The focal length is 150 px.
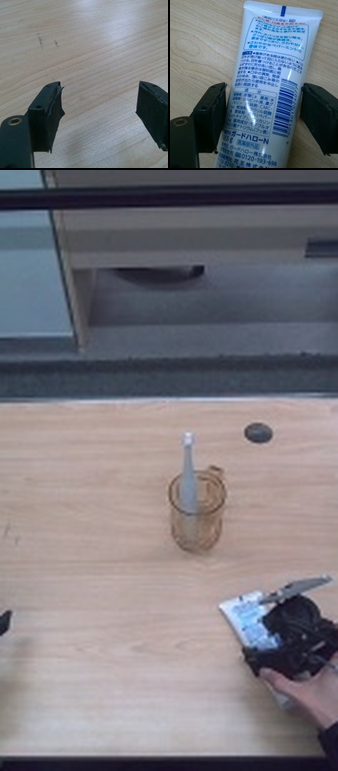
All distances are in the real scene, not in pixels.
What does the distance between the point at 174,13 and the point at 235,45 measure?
0.220ft

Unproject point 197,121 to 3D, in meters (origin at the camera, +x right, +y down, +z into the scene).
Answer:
(-0.025, 0.017, 0.066)

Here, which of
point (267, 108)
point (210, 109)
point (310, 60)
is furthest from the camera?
point (310, 60)

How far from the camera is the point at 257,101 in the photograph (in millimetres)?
93

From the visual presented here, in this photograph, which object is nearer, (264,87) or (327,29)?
(264,87)

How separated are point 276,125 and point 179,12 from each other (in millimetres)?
130

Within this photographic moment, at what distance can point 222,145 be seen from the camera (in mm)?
80

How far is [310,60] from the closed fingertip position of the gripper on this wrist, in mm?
45

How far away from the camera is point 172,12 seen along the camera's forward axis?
13.7cm

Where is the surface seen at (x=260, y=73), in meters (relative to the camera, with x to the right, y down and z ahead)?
(0.004, -0.007, 0.097)

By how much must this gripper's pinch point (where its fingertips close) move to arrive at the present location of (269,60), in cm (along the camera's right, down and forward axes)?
(0.3, -2.2, -1.4)

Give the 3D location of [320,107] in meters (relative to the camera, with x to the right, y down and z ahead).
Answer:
(0.032, 0.011, 0.074)

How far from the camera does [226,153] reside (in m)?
0.077

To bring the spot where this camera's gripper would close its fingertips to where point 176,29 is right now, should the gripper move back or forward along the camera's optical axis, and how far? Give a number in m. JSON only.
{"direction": "forward", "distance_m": 0.021}

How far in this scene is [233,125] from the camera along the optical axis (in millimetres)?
83

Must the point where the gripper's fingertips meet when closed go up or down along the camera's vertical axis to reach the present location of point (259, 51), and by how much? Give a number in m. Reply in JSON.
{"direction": "up", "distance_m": 0.028}

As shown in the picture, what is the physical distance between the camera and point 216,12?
133 mm

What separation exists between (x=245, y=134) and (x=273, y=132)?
16 millimetres

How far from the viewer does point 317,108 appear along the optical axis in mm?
76

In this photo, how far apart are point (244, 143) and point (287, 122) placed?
29 mm

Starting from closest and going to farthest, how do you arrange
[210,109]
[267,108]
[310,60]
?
[210,109] < [267,108] < [310,60]

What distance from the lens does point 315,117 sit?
3.09 inches

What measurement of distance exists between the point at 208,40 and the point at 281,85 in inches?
2.97

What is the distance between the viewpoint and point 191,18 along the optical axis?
13.4cm

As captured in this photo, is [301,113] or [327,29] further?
[327,29]

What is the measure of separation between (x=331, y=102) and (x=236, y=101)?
5.0 cm

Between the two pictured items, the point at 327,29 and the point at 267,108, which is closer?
the point at 267,108
